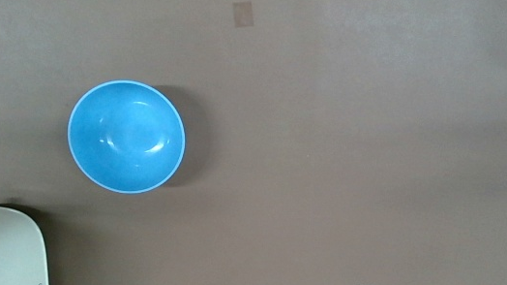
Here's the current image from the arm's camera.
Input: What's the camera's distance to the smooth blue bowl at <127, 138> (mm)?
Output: 483
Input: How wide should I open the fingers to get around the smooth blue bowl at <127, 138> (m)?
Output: 0.133
